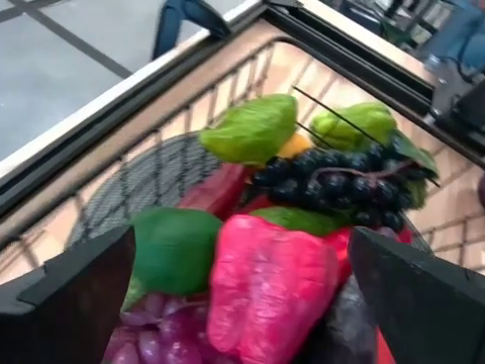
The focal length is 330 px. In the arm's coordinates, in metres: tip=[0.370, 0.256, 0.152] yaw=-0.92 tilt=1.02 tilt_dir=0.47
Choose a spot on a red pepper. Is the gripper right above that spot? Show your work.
Red pepper: pixel (274, 276)
Where the gripper would land: (191, 319)
Offset right in the image: about 0.025 m
Offset up in the image: about 0.005 m
Image right, in the arm's axes = (cos(yaw), sin(yaw)) = (cos(-0.92), sin(-0.92)) = (0.606, -0.796)
Image up, in the arm's axes = (-sin(yaw), cos(yaw)) = (0.796, 0.606)
Move = offset right * image right + offset up * image up = 0.025 * (0.606, -0.796) + 0.005 * (0.796, 0.606) = (0.019, -0.017) m
Goal = tip + move = (0.370, 0.256) + (0.019, -0.017) = (0.389, 0.239) m
Length of the move = sqrt(0.019^2 + (-0.017)^2) = 0.025 m
Lined up (within 0.02 m)? 0.025 >= 0.02, so no
